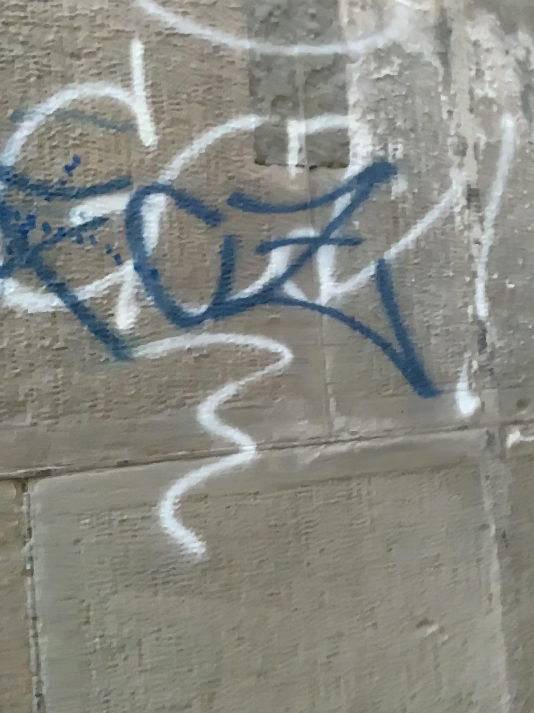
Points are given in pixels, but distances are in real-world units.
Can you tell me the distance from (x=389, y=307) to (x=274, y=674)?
66 centimetres

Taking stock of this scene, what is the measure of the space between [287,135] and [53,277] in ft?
1.57

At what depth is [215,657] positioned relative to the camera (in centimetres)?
113

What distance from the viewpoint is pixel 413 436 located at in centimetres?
127

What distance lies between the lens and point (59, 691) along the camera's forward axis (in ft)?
3.45

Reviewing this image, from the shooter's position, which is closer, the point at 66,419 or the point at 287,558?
the point at 66,419

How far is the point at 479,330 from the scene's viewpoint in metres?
1.34

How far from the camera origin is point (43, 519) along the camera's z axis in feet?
3.49

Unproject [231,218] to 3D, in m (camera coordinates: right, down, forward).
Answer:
(-0.06, -0.23, 1.19)

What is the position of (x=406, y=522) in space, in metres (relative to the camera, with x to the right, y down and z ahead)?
(0.25, 0.30, 1.26)

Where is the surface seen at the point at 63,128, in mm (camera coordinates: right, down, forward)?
(-323, -360, 1109)

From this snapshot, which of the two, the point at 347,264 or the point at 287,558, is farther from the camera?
the point at 347,264

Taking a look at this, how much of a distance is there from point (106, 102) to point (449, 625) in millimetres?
1083

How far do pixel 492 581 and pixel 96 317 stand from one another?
0.86m

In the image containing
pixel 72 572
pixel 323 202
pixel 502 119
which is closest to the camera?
pixel 72 572

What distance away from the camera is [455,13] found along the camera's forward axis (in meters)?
1.37

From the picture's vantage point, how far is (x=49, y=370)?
42.5 inches

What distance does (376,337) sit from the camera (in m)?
1.26

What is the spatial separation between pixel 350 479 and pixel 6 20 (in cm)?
93

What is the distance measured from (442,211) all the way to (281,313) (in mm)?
390

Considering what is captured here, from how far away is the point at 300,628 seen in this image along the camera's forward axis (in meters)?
1.18

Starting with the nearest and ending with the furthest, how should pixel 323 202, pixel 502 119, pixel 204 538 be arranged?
pixel 204 538 < pixel 323 202 < pixel 502 119
